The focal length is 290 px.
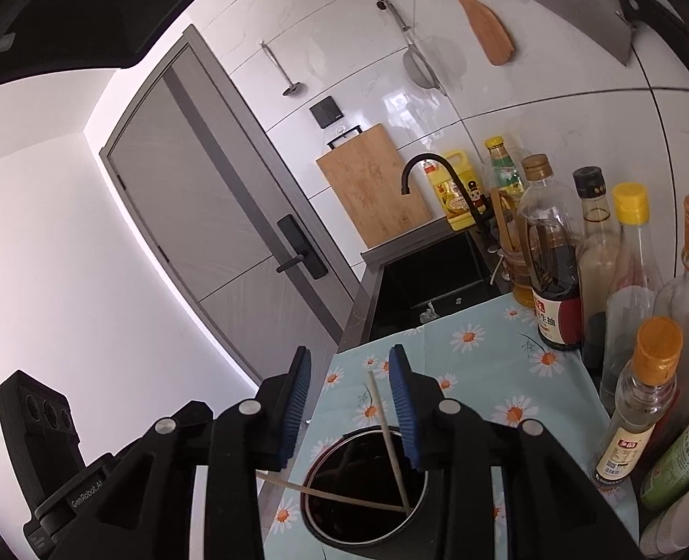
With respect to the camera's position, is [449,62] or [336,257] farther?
[336,257]

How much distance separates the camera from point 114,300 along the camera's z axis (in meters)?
1.062

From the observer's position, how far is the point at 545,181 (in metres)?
0.244

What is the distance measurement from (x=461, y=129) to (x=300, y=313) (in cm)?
100.7

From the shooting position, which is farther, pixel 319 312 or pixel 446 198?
pixel 319 312

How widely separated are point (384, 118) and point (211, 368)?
1.488 m

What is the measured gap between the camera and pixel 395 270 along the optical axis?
95.8cm

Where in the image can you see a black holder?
(375,544)

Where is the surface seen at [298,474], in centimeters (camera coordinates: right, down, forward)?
(-7.7, 31.6, 38.1)

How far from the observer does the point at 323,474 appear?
0.630ft

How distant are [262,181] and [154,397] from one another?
1.126m

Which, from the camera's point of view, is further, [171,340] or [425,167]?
[171,340]

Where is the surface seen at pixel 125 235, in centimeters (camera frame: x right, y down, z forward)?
(-120.5, -24.8, 120.9)

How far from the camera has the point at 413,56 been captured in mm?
585

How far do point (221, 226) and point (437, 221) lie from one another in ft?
2.915

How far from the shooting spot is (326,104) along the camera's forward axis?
0.815 m

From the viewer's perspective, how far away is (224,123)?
925 mm

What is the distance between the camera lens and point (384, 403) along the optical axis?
17.09 inches
